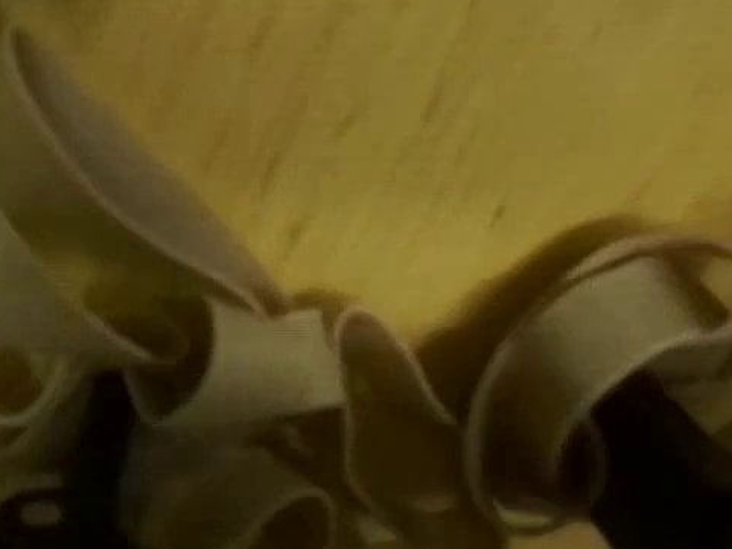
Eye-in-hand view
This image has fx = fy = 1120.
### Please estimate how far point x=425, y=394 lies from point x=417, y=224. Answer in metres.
0.024

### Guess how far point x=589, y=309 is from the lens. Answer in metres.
0.151

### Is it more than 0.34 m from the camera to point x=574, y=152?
No.

